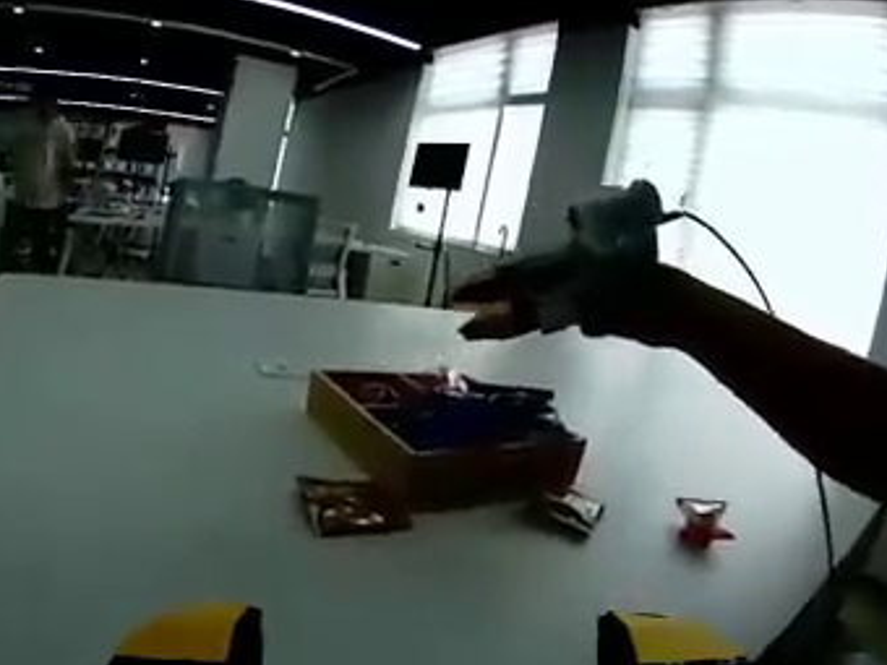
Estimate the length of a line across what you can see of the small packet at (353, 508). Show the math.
True size ≈ 7.4 cm
Edge pixels: (304, 505), (406, 513)
Size in pixels = √((406 − 304)² + (513 − 505)²) = 102 px
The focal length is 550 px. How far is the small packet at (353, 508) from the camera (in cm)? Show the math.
Distance from the camera = focal length × true size / size in pixels = 550 × 7.4 / 102 = 39.9 cm
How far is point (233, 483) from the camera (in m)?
0.387
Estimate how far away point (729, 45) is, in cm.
228.6
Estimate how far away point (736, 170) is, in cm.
233.7
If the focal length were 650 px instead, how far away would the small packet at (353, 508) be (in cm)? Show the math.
Distance from the camera = focal length × true size / size in pixels = 650 × 7.4 / 102 = 47.2 cm
